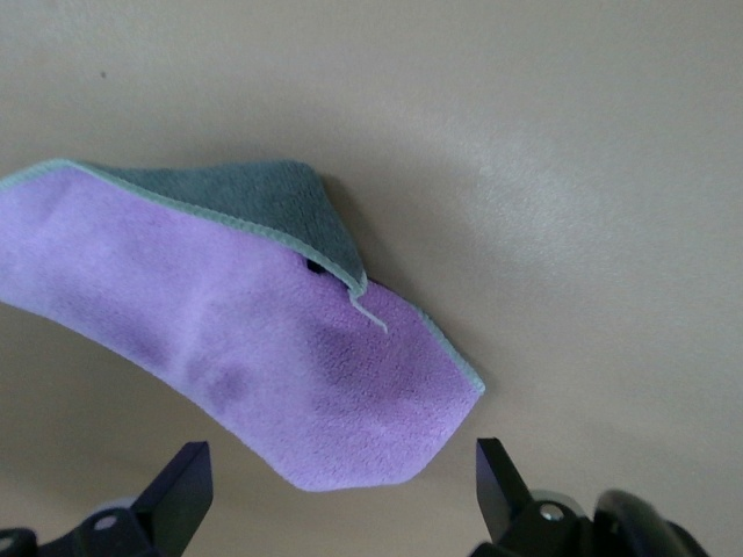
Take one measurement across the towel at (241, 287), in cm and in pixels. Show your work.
Real size ≈ 23.7 cm
Edge pixels: (43, 163), (459, 424)
Size in the image = √((459 - 43)² + (424 - 163)²) = 491 px
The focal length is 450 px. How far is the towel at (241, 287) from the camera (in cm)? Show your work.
Depth = focal length × real size / size in the image = 450 × 23.7 / 491 = 21.7 cm
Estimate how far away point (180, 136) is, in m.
0.211
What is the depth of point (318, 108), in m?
0.203
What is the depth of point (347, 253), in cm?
19.6
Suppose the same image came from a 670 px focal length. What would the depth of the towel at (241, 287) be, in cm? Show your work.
Depth = focal length × real size / size in the image = 670 × 23.7 / 491 = 32.3 cm
